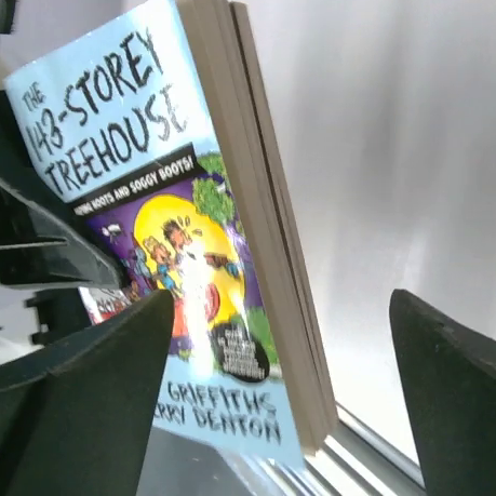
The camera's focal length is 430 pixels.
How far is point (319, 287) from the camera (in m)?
0.359
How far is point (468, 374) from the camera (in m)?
0.085
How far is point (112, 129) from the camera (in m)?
0.168
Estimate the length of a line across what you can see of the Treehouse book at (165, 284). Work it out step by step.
Actual span: about 19.5 cm
Endpoints: (87, 35), (216, 446)
Span in the image = sqrt((216 - 87)^2 + (446 - 35)^2) = 431 px
